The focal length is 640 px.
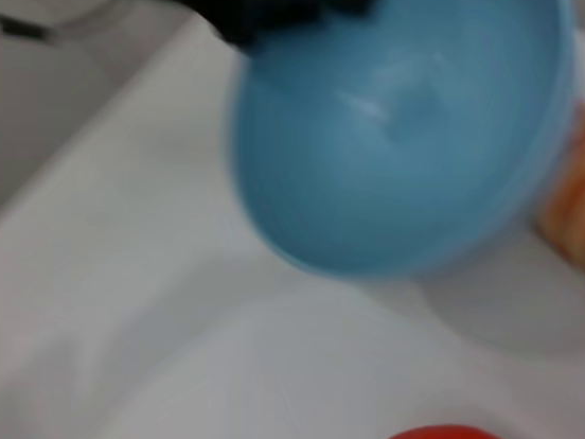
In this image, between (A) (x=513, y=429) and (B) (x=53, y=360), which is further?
(B) (x=53, y=360)

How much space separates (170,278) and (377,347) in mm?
178

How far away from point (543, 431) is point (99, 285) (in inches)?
13.12

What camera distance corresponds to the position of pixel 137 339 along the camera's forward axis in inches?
16.54

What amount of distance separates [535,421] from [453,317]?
63 millimetres

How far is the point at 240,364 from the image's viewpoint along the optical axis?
1.185 feet

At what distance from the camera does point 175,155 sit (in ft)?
1.792

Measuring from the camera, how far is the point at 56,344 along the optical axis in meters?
0.464

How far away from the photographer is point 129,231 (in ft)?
1.669

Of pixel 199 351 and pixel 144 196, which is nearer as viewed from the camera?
pixel 199 351

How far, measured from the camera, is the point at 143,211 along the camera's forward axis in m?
0.516

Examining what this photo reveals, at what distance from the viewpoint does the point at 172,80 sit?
0.649 metres

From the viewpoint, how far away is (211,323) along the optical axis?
0.394 m

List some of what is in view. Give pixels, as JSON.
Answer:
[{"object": "bowl", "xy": [403, 125]}]

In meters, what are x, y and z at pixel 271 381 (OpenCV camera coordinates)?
(-0.011, 0.086, 0.342)

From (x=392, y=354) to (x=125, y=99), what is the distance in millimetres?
474

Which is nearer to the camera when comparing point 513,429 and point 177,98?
point 513,429

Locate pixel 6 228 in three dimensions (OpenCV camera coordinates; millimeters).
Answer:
(-278, 9, 625)
